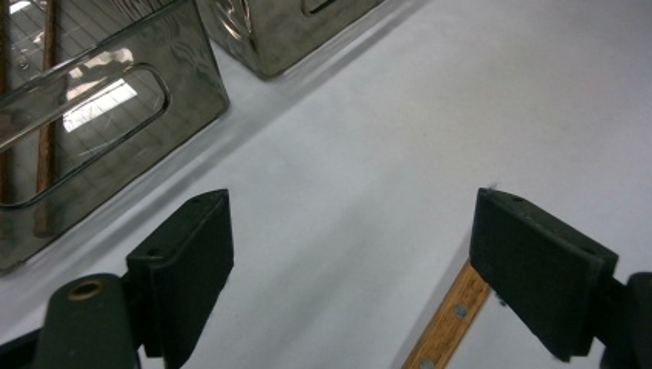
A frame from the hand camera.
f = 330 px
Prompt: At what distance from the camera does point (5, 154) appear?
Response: 19.0 centimeters

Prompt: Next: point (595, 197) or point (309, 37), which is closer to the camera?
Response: point (595, 197)

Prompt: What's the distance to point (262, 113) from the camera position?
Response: 20.9 centimeters

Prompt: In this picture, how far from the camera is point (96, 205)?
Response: 17.4 centimeters

